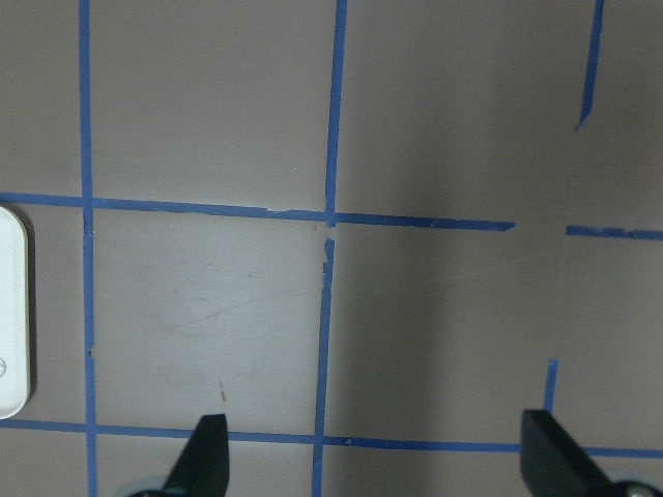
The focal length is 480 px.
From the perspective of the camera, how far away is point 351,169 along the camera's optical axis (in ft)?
1.559

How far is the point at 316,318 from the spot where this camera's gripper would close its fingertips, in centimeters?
33.7

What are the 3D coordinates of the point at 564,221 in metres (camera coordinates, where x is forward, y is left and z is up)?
(0.484, -0.231, 0.030)

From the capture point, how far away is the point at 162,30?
455 millimetres

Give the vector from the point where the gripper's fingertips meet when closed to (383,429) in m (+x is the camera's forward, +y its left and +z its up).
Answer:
(0.353, -0.040, -0.133)

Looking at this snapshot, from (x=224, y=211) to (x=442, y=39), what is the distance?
0.269 m

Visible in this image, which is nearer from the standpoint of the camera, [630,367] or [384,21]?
[384,21]

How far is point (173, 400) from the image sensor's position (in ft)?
1.660

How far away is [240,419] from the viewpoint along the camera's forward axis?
510 mm

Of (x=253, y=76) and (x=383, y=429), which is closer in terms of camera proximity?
(x=253, y=76)

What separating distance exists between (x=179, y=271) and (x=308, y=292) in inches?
5.19

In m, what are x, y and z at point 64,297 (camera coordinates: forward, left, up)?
(0.490, 0.275, -0.048)

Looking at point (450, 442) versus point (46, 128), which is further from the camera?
point (450, 442)

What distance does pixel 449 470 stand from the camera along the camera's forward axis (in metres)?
0.520

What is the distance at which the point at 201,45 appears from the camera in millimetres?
457

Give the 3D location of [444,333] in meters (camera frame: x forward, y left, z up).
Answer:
(0.499, -0.115, -0.087)

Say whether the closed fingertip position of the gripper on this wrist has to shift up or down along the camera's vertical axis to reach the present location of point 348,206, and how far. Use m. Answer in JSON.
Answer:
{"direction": "up", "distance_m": 0.101}

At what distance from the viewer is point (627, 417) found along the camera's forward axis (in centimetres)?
51.4

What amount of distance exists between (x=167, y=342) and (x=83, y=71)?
0.910 feet

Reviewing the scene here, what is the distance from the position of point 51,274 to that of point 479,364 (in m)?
0.449

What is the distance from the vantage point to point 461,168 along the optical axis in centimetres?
47.6

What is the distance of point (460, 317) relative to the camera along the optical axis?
49.7cm

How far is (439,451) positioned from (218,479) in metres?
0.437

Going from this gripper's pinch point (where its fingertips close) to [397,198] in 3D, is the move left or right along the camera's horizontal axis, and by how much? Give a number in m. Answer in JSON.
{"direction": "right", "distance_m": 0.050}

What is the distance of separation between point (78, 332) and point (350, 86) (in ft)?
1.221
